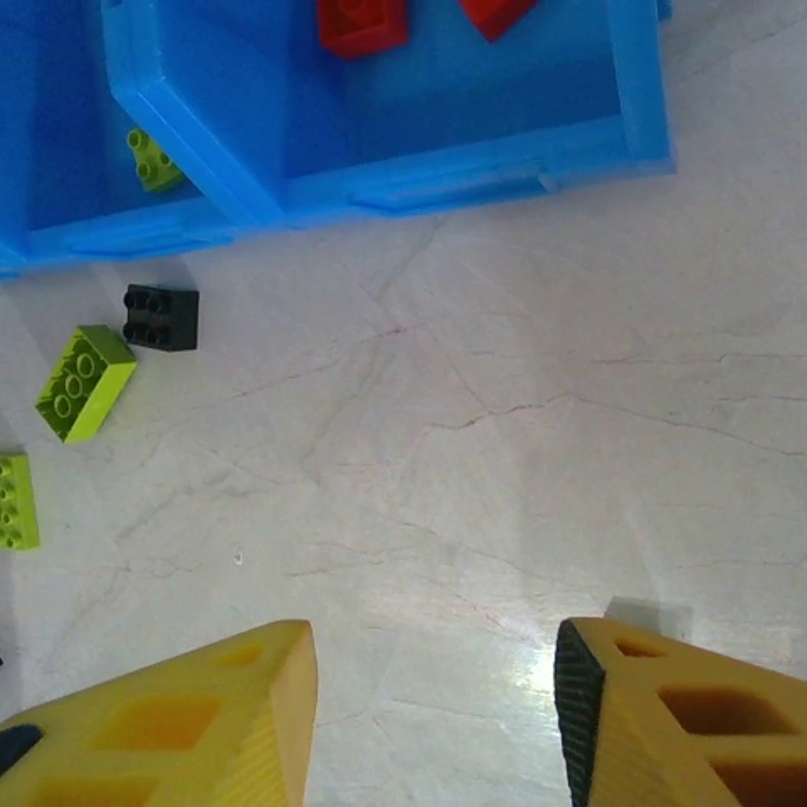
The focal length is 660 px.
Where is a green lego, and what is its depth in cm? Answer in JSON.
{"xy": [91, 374], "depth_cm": 36.0}
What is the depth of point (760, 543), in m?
0.25
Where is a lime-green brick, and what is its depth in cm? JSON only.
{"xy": [9, 495], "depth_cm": 41.8}
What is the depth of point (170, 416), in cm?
37.0
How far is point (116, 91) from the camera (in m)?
0.21
